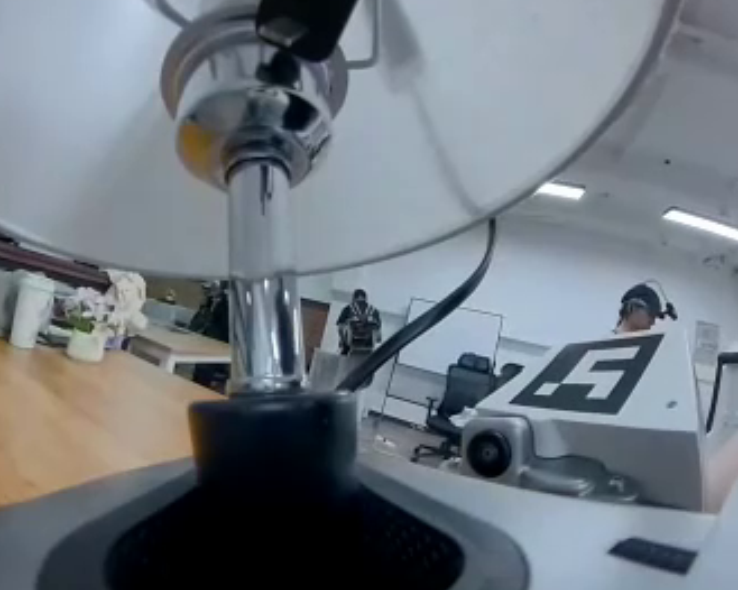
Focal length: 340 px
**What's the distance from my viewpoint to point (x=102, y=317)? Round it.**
28 in

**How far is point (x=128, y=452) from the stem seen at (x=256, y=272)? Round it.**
20 in

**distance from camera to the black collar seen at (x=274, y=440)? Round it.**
3 in

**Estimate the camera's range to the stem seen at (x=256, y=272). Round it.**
3 in

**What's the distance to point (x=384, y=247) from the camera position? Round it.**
7 in

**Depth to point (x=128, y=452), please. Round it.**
16 in

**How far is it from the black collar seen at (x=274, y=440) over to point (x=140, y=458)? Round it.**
19 in

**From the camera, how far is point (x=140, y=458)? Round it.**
16 in

